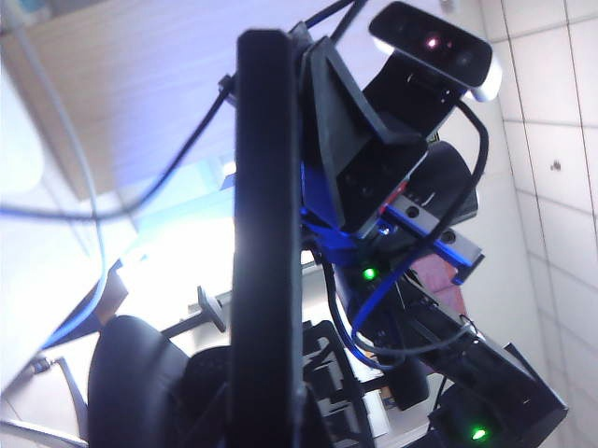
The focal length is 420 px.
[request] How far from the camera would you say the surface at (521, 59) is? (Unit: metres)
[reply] ~2.94 m
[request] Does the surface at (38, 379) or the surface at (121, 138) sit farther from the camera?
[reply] the surface at (38, 379)
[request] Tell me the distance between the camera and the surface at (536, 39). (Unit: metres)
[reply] ~2.78 m
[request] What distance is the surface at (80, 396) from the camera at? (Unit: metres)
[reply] ~1.17 m
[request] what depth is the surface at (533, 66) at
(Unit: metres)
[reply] ~2.88 m
